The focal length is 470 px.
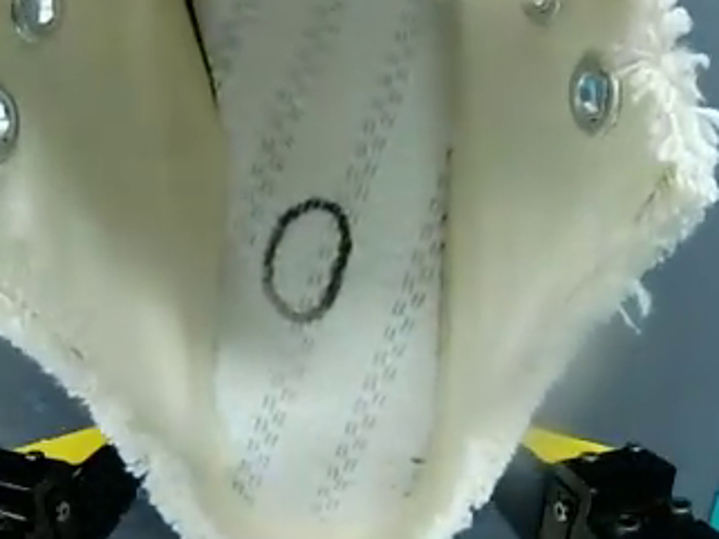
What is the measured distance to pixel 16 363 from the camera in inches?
5.05

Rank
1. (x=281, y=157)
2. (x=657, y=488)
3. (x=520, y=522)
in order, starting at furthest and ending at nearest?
(x=281, y=157) > (x=520, y=522) > (x=657, y=488)

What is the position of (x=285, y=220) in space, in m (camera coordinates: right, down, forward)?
(-0.019, -0.013, 0.123)

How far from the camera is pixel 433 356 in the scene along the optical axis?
0.13 metres

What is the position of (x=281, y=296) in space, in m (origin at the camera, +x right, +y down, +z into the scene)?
(-0.021, 0.007, 0.124)

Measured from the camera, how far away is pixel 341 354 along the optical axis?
5.00 inches

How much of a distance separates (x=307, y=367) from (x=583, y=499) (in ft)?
0.26

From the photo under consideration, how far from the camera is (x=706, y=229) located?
15.1 centimetres

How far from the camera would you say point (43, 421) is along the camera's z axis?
131 millimetres

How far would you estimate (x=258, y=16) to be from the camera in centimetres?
11.9

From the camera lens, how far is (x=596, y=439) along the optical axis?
0.500ft

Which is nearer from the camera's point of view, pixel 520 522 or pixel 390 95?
pixel 520 522

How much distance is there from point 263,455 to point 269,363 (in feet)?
0.09

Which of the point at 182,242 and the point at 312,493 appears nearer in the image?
the point at 182,242

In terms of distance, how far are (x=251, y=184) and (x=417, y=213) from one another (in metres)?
0.04

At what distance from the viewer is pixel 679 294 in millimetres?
152

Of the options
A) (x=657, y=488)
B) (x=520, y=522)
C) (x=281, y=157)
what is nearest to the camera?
(x=657, y=488)

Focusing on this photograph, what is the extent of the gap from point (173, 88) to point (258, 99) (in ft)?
0.08

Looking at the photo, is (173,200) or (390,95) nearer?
(173,200)

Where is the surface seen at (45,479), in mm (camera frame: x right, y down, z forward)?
(-54, 38, 64)

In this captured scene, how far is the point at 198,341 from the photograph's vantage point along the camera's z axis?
112mm

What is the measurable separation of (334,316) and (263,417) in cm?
3.5

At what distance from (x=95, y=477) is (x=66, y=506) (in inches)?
0.46
